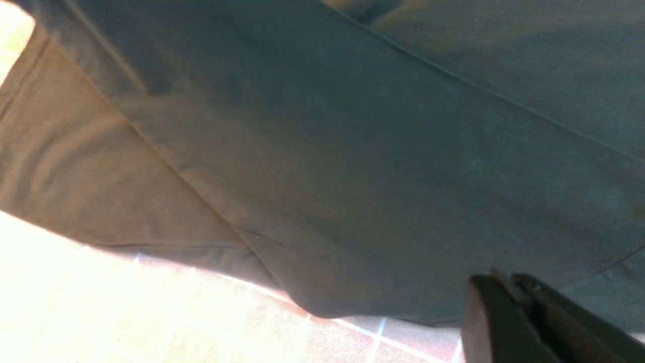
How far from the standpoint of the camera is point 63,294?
0.36 metres

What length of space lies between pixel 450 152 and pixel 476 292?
0.23m

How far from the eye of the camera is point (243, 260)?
13.11 inches

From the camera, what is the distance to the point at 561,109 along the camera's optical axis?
30.7cm

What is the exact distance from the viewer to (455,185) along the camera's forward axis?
0.31 metres

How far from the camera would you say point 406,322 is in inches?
11.79

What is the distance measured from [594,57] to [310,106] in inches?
7.85

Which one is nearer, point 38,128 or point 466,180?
point 466,180

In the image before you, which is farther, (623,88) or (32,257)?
(32,257)

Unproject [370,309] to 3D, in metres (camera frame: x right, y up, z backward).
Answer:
(0.026, -0.080, -0.304)

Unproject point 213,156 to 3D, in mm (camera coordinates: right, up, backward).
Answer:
(-93, 27, -360)

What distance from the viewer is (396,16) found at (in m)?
0.35

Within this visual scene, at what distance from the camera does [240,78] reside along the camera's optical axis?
0.37m

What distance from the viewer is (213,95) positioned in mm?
372

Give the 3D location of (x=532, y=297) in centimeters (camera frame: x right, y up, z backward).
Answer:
(4.2, -2.3, -9.7)

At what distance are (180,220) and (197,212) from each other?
15 millimetres

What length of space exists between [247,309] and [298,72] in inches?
7.27

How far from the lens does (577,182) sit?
0.29 meters

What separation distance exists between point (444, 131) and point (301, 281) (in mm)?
145

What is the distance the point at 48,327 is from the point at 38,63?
0.24m
